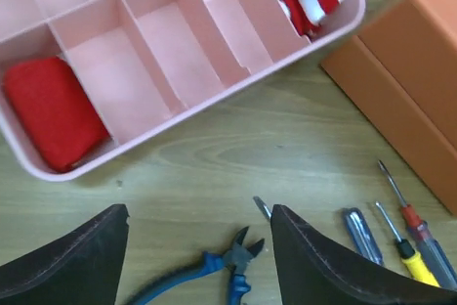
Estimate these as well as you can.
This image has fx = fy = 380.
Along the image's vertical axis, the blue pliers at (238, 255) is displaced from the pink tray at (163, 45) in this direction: down.
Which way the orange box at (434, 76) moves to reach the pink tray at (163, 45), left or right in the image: left.
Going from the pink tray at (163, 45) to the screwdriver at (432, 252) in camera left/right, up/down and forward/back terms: 10.8 inches right, 8.2 inches down and 0.7 inches forward.
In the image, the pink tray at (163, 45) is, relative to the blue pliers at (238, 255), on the left.
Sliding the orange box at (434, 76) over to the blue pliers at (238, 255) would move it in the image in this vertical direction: down.
